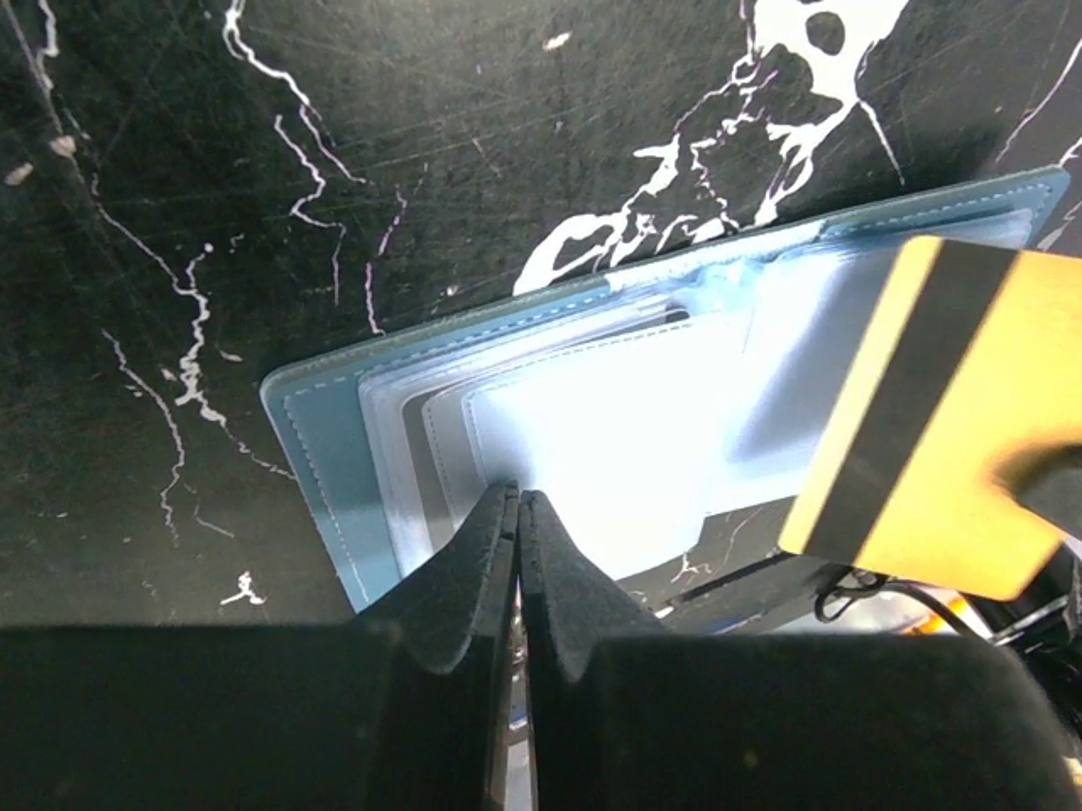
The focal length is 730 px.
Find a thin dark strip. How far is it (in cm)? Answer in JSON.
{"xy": [964, 279], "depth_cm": 12.5}
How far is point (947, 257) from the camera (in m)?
0.124
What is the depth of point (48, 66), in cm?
6.7
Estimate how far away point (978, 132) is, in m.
0.137
